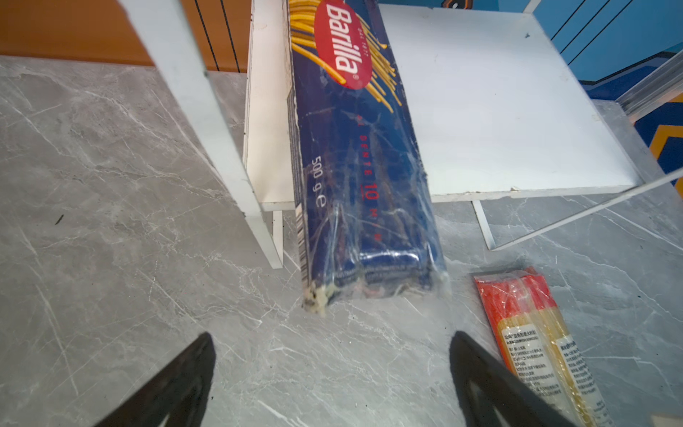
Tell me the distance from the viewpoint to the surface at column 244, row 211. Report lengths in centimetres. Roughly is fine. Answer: around 14 centimetres
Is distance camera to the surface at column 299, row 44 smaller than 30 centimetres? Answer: yes
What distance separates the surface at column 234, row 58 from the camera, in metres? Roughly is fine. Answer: around 0.40 metres
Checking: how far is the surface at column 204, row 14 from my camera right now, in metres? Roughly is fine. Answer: around 0.34 metres
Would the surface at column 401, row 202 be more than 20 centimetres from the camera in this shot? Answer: no
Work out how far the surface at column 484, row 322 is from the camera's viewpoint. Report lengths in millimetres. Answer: around 298 millimetres
